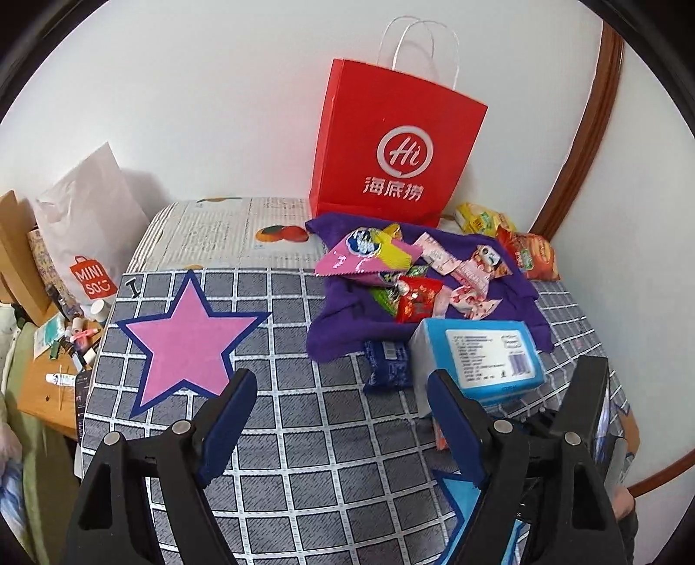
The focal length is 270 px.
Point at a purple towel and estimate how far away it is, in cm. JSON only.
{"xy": [351, 318], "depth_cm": 26.8}
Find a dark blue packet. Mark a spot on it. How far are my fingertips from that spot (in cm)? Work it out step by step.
Where the fingertips would meet: pixel (341, 371), depth ≈ 13.1 cm
Dark blue packet: pixel (389, 357), depth ≈ 26.9 cm
Ahead = object depth - fingertip depth = 26.9 - 13.1 = 13.8 cm
Right of the fingertips ≈ 4.9 cm
Down from the fingertips ≈ 2.3 cm
Distance = √(ahead² + right² + down²) = √(13.8² + 4.9² + 2.3²) = 14.8 cm
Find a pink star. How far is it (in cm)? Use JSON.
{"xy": [186, 344], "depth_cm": 24.9}
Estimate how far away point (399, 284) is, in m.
0.288
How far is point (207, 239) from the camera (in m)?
0.362
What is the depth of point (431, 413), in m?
0.238
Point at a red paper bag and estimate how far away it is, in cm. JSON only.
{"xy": [396, 136], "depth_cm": 31.0}
